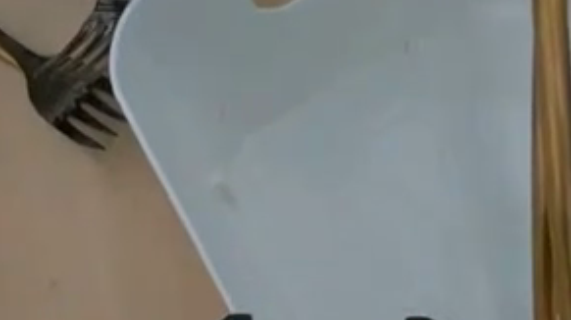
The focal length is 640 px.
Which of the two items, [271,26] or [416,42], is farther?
[416,42]

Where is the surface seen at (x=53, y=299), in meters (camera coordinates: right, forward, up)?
(-0.080, 0.213, -0.048)

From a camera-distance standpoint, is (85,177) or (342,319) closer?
(342,319)

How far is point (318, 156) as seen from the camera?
21.6cm

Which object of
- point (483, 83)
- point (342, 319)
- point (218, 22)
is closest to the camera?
point (218, 22)

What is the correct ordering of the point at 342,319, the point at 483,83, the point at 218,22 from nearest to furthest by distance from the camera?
the point at 218,22, the point at 342,319, the point at 483,83

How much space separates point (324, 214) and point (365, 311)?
34 mm

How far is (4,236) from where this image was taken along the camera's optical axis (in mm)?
225

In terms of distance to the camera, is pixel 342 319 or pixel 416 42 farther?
pixel 416 42

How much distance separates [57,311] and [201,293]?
51mm

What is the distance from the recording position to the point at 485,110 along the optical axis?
214mm

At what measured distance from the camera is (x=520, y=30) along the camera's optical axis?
22.2cm

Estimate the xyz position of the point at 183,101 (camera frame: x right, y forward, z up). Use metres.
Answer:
(-0.027, 0.172, 0.015)

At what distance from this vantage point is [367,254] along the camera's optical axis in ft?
0.664

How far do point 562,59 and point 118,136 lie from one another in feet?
0.492

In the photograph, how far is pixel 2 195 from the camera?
0.231 m

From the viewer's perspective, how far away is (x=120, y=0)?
0.833 ft

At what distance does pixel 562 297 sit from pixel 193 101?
107 mm

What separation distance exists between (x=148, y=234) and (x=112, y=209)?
17 mm

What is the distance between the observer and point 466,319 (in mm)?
191

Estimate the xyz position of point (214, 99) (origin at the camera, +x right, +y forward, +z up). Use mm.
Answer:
(-20, 182, 17)

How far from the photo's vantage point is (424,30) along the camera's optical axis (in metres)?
0.216

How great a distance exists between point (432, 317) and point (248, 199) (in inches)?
2.80
